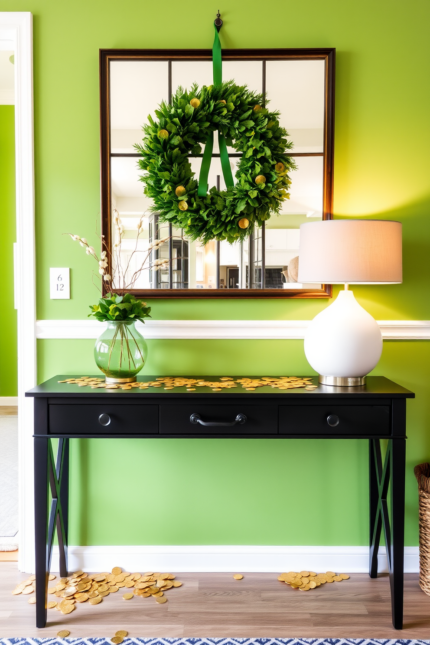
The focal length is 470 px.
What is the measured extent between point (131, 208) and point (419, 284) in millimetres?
1270

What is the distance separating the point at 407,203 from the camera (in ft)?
6.52

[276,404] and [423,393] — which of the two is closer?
[276,404]

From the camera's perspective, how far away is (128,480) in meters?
2.03

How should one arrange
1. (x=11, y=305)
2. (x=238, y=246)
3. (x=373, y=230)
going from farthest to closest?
(x=11, y=305) > (x=238, y=246) > (x=373, y=230)

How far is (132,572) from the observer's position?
78.5 inches

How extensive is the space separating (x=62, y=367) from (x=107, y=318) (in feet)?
1.38

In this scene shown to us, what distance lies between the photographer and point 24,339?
200 centimetres

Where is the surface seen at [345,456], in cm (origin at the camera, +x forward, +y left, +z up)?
(202, -56, -58)

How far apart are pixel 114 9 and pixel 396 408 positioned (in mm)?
1926

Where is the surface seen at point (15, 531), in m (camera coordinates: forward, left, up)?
(2.33, 0.99, -1.04)

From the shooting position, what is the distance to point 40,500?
167 cm

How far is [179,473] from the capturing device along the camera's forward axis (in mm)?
2020

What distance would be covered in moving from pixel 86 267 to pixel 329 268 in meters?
1.02

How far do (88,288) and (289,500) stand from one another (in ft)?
4.13

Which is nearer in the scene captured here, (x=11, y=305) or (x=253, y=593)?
(x=253, y=593)

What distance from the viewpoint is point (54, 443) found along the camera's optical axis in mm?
2012

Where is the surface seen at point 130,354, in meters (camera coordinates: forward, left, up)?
(1.79, 0.32, -0.12)

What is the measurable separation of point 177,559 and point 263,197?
156 centimetres

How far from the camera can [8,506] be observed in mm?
2623

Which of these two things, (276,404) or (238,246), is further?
(238,246)

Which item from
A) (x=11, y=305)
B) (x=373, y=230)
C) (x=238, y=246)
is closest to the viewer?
(x=373, y=230)

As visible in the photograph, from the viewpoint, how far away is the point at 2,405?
14.9 feet
